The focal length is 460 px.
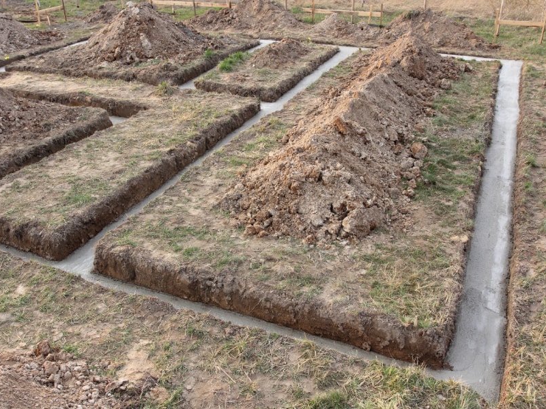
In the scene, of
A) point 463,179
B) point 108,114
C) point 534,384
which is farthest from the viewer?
point 108,114

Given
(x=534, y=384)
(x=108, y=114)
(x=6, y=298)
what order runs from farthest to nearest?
(x=108, y=114), (x=6, y=298), (x=534, y=384)

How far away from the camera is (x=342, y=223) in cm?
643

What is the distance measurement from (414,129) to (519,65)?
7.10 metres

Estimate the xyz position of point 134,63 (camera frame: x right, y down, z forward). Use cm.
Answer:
(-423, -431, 1409)

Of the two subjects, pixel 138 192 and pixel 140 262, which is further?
pixel 138 192

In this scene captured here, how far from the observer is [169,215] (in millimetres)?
7064

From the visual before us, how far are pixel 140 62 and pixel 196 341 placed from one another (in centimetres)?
1137

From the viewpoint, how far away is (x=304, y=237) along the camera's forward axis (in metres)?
6.42

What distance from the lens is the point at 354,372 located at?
4620 millimetres

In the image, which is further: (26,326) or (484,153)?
(484,153)

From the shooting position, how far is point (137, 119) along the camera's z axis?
10.6 metres

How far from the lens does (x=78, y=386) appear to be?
4311mm

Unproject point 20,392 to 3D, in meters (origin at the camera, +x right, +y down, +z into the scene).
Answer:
(-2.17, 1.62, 3.92)

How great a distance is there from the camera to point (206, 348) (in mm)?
4913

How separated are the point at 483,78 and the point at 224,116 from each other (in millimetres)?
7341

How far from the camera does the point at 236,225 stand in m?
6.74

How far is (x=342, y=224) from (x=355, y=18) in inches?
660

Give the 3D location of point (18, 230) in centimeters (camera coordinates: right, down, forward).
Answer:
(-380, 39, 682)

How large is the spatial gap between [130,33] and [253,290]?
12.0m

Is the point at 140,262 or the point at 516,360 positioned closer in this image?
the point at 516,360

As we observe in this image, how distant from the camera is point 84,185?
7.84 meters

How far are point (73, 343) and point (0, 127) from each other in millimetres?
6651
